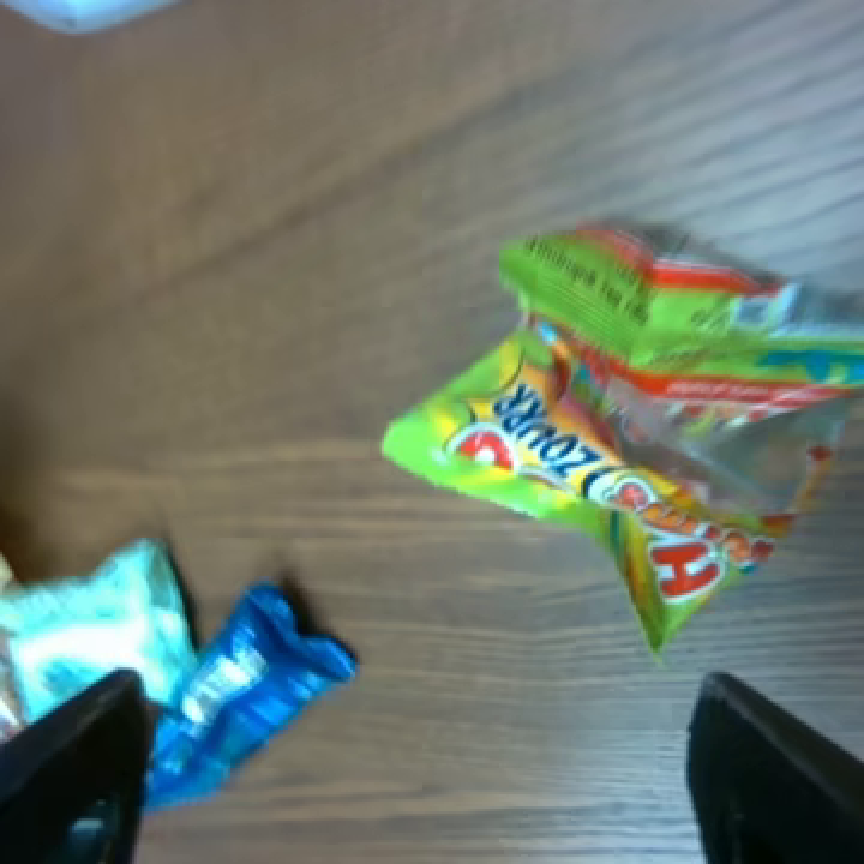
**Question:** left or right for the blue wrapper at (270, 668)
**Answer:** Left.

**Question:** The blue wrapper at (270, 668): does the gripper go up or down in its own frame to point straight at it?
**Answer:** Down.

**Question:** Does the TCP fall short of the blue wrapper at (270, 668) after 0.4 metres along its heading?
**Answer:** No.

